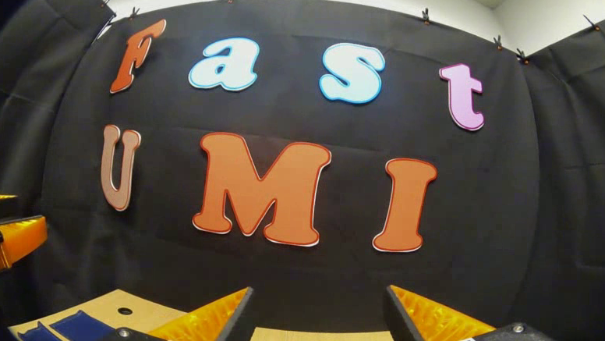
Need depth of point column 207, row 293 from the camera. In centimeters, please.
66.7 centimeters

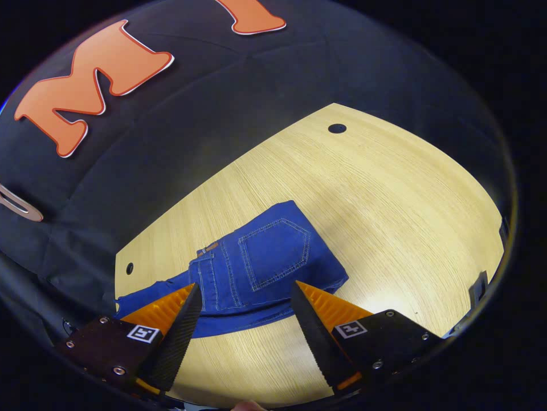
Need depth of point column 245, row 189 from the camera. In centimeters, please.
46.6 centimeters

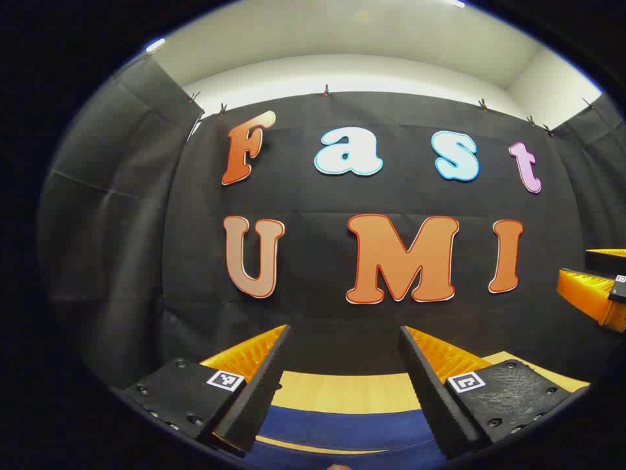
Need depth of point column 379, row 123 from the camera. In centimeters, please.
72.5 centimeters

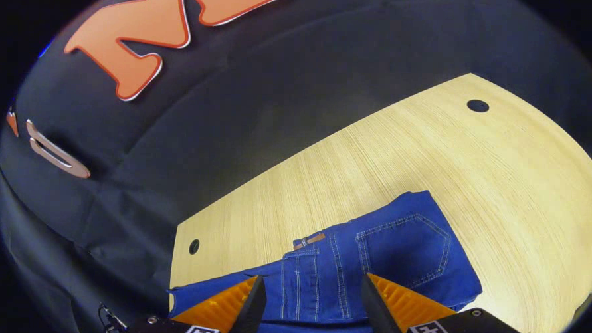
Need depth of the jeans at pixel column 371, row 264 from the camera. In centimeters, please.
24.0 centimeters

